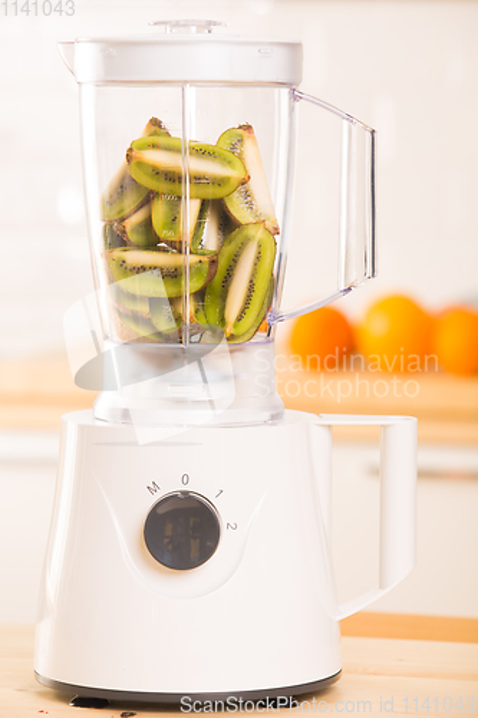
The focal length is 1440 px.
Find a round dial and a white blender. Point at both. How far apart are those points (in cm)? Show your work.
Round dial: pixel (183, 530), depth ~ 76.8 cm
White blender: pixel (201, 388), depth ~ 79.0 cm
Difference across the image ~ 7.6 cm
Depth difference = 79.0 - 76.8 = 2.2 cm
Straight-line distance = sqrt(difference across the image**2 + depth difference**2) = sqrt(7.6**2 + 2.2**2) = 7.9 cm
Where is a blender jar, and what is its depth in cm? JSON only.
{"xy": [201, 213], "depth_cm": 81.1}
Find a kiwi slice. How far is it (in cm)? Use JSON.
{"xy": [171, 162], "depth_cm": 81.0}
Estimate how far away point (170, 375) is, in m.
0.79
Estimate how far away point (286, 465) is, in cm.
78.8
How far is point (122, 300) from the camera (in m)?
0.83
